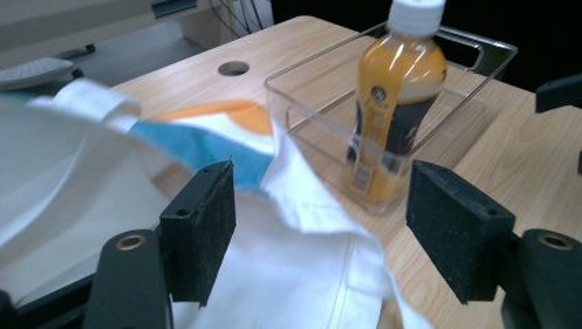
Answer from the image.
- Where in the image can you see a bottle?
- (391, 103)
